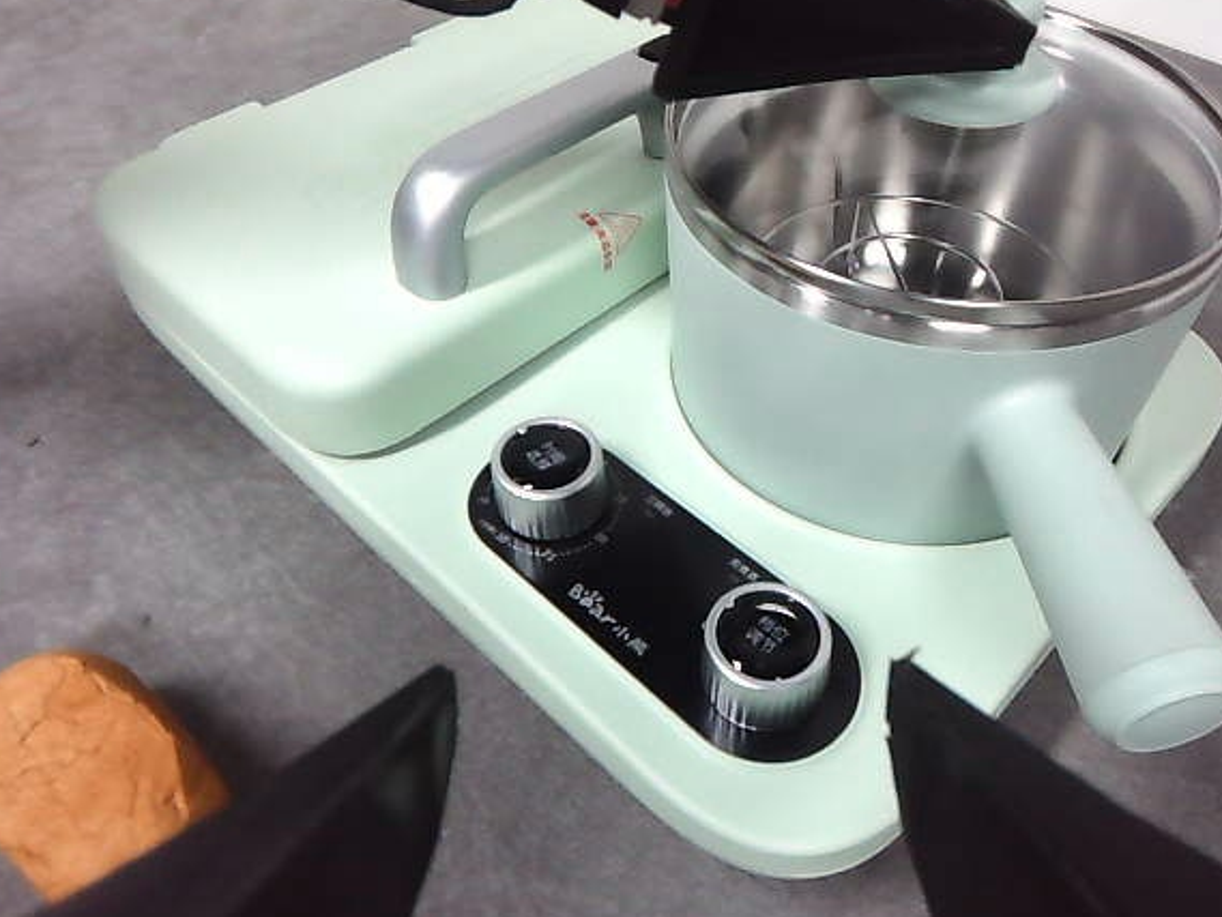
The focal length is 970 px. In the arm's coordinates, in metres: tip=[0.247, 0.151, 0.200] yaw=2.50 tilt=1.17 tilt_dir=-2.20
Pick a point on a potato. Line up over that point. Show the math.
Potato: pixel (71, 765)
Spot straight below the gripper: below the picture
Offset right in the picture ≈ -0.160 m
Offset up in the picture ≈ 0.059 m
Picture right, in the arm's axes = (cos(yaw), sin(yaw)) = (cos(2.50), sin(2.50)) = (-0.801, 0.598)
Picture up, in the arm's axes = (-sin(yaw), cos(yaw)) = (-0.598, -0.801)
Move = offset right × picture right + offset up × picture up = -0.160 × (-0.801, 0.598) + 0.059 × (-0.598, -0.801) = (0.093, -0.143) m
Goal = tip + move = (0.247, 0.151) + (0.093, -0.143) = (0.340, 0.008) m
Distance to move = √(0.093² + (-0.143)²) = 0.171 m
Lined up already (within 0.02 m)? 0.171 ≥ 0.02, so no
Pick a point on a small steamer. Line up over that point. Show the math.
Small steamer: pixel (868, 402)
Spot straight below the gripper: below the picture
Offset right in the picture ≈ 0.049 m
Offset up in the picture ≈ 0.122 m
Picture right, in the arm's axes = (cos(yaw), sin(yaw)) = (cos(2.50), sin(2.50)) = (-0.801, 0.598)
Picture up, in the arm's axes = (-sin(yaw), cos(yaw)) = (-0.598, -0.801)
Move = offset right × picture right + offset up × picture up = 0.049 × (-0.801, 0.598) + 0.122 × (-0.598, -0.801) = (-0.112, -0.068) m
Goal = tip + move = (0.247, 0.151) + (-0.112, -0.068) = (0.135, 0.083) m
Distance to move = √((-0.112)² + (-0.068)²) = 0.131 m
Lined up already (within 0.02 m)? 0.131 ≥ 0.02, so no
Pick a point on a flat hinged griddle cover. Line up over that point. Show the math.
Flat hinged griddle cover: pixel (331, 275)
Spot straight below the gripper: below the picture
Offset right in the picture ≈ -0.114 m
Offset up in the picture ≈ 0.203 m
Picture right, in the arm's axes = (cos(yaw), sin(yaw)) = (cos(2.50), sin(2.50)) = (-0.801, 0.598)
Picture up, in the arm's axes = (-sin(yaw), cos(yaw)) = (-0.598, -0.801)
Move = offset right × picture right + offset up × picture up = -0.114 × (-0.801, 0.598) + 0.203 × (-0.598, -0.801) = (-0.030, -0.231) m
Goal = tip + move = (0.247, 0.151) + (-0.030, -0.231) = (0.217, -0.080) m
Distance to move = √((-0.030)² + (-0.231)²) = 0.233 m
Lined up already (within 0.02 m)? 0.233 ≥ 0.02, so no
